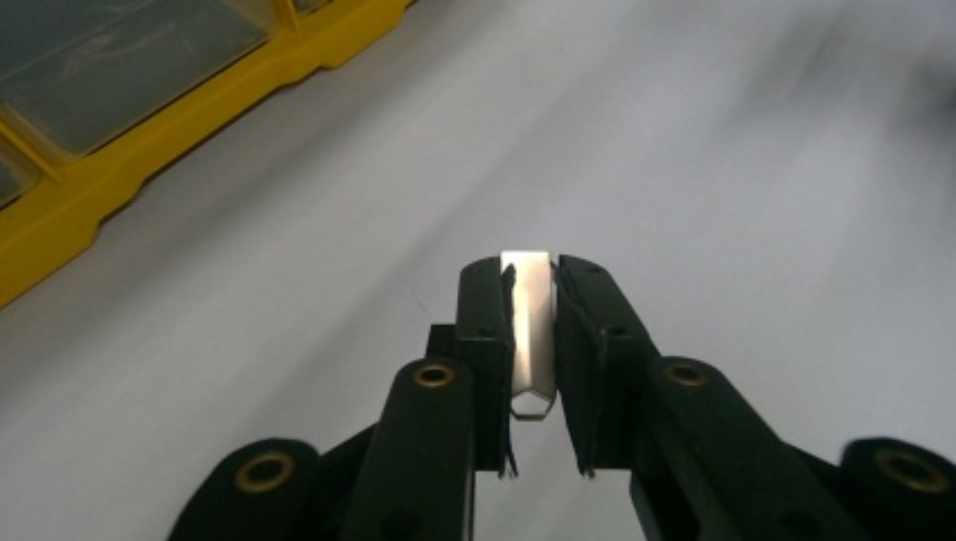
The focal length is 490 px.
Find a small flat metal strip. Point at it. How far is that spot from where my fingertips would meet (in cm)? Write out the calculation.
Where the fingertips would meet: pixel (520, 303), depth ≈ 11.4 cm
Small flat metal strip: pixel (530, 327), depth ≈ 9.2 cm
Ahead = object depth − fingertip depth = 9.2 − 11.4 = -2.2 cm
Right of the fingertips ≈ 0.0 cm
Down from the fingertips ≈ 0.3 cm
Distance = √(ahead² + right² + down²) = √((-2.2)² + 0.0² + 0.3²) = 2.2 cm
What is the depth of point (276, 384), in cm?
18.1
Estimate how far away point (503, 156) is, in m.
0.238
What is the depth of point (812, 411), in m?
0.186
